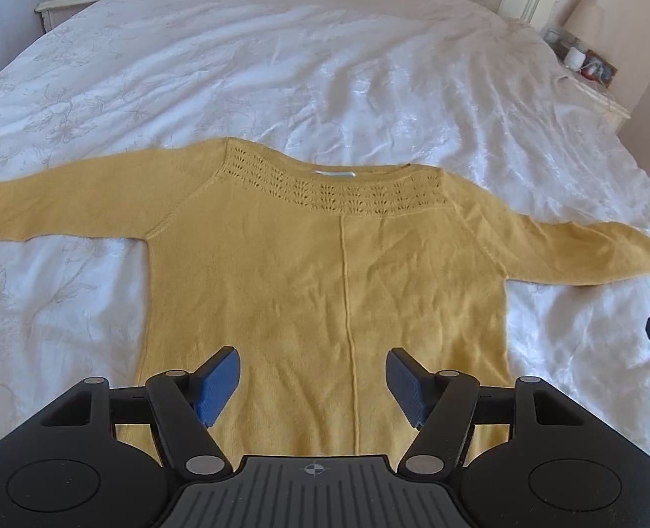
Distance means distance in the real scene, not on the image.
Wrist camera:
How far would I have to move to get from the spot at pixel x=482, y=321 to the spot at pixel x=565, y=58 in a straight line?
Answer:
70.5 in.
Would the flat yellow sweater at pixel x=328, y=287 be more than 21 in from the camera in this shot? Write 1 for yes and 0 for no.
Answer:
0
Tell me if the spot at pixel x=52, y=101 is beyond 29 in from the camera. Write 1 for yes and 0 for no.
Answer:
0
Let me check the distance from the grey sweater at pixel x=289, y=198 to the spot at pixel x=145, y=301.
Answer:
Grey sweater not visible.
